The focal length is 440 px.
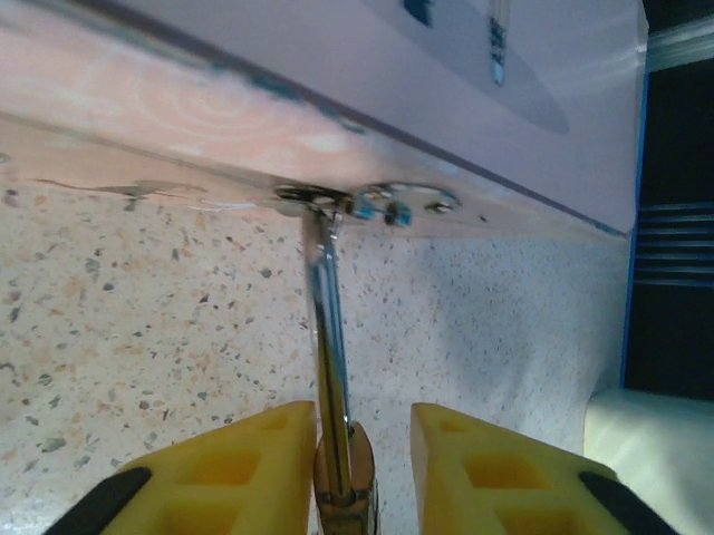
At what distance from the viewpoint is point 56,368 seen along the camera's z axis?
0.099 metres

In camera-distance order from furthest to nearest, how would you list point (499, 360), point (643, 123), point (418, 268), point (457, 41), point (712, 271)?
point (643, 123)
point (712, 271)
point (499, 360)
point (418, 268)
point (457, 41)

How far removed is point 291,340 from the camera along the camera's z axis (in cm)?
15.0

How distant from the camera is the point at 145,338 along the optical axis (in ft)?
0.372

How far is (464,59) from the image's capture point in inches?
2.43

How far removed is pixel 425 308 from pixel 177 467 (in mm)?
158

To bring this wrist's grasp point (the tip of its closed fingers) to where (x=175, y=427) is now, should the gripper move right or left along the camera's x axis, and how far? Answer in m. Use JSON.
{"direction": "left", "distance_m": 0.052}

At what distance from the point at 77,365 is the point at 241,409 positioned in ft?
0.164

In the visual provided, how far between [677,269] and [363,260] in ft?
1.974

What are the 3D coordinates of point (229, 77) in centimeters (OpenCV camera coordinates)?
(-1.1, -1.6, 3.6)

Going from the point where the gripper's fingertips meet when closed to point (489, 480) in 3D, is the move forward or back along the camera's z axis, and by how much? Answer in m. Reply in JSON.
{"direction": "back", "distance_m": 0.022}

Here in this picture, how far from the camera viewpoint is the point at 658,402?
1.348 ft

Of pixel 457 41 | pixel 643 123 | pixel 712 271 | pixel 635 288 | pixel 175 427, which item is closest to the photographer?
pixel 457 41

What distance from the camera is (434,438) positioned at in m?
0.073

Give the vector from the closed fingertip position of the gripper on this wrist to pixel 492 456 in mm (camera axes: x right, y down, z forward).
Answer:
(21, -3, -23)

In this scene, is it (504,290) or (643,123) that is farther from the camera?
(643,123)

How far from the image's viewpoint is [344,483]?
8.4 cm

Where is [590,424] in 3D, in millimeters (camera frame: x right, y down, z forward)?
(225, 151, 414)

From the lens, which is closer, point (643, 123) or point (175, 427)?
point (175, 427)

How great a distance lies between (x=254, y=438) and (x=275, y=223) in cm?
8.3

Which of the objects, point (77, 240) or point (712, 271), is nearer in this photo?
point (77, 240)

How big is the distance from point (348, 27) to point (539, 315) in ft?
1.041

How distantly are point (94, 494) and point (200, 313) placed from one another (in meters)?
0.070

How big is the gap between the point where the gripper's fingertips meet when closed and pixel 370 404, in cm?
9.1

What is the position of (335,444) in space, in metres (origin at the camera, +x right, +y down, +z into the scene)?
(-0.004, 0.034, 0.082)

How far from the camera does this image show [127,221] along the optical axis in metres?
0.110

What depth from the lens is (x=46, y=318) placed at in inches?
3.83
